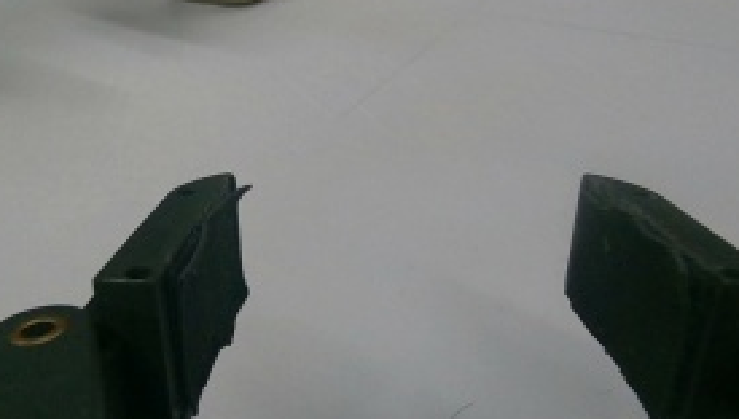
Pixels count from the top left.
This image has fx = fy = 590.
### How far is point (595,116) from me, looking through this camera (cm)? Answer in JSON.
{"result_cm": 24.1}

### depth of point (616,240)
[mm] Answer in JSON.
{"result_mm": 88}

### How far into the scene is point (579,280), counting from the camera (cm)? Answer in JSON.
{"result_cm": 9.9}

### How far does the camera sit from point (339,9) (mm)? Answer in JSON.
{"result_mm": 354}

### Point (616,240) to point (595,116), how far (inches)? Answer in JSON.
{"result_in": 6.6}

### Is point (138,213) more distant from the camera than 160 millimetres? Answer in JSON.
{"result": true}

